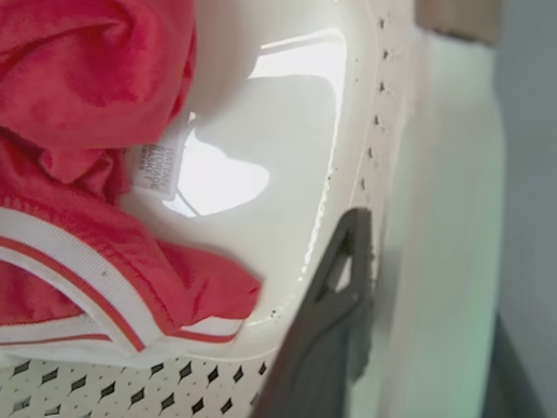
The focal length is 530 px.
how far away is the surface at x=83, y=138 from the surface at x=75, y=404
Report lengths in mm. Just the number.
101
Find the distance between the surface at x=224, y=86 and the surface at x=222, y=321. Report lengths in mm. Just the number.
100
How far are the surface at x=15, y=404 and the surface at x=9, y=142 from each other, in mm? Just the number.
98
the depth at the surface at x=75, y=404, in mm? Just the number.
223
Please tell me the depth of the surface at x=224, y=86 as seen from the camera. Report lengths in mm. Just the number.
236
What's the distance from my viewpoint to the surface at x=83, y=138, in mm? Just the number.
209
